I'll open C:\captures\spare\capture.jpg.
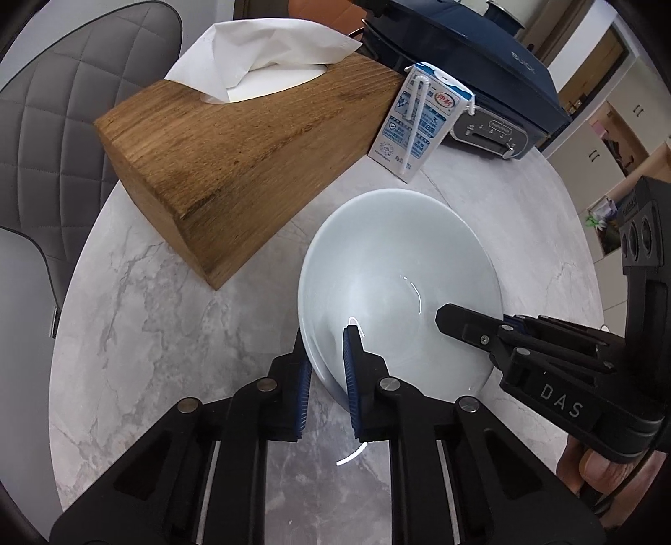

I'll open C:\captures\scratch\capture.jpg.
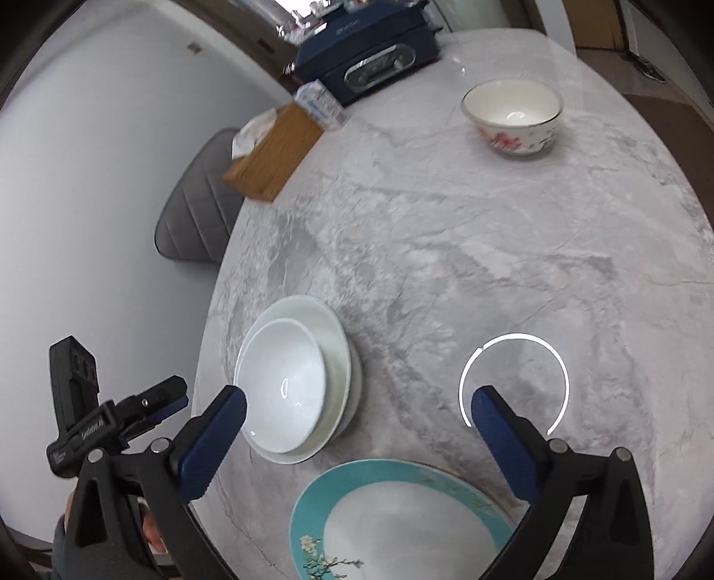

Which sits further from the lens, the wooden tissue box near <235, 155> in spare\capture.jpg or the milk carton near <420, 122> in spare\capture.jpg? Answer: the milk carton
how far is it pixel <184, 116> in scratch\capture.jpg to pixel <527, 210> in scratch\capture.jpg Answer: 133.7 cm
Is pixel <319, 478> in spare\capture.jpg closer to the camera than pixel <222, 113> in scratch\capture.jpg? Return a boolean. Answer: true
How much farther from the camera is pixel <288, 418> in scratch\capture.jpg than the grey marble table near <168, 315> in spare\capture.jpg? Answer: 9.0 cm
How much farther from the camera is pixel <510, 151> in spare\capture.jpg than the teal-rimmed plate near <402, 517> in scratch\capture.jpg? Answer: 8.2 cm
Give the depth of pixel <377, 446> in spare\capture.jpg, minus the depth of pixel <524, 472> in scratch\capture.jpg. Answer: 8.5 cm
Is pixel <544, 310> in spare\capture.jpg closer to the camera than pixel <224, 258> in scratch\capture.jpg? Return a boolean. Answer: true
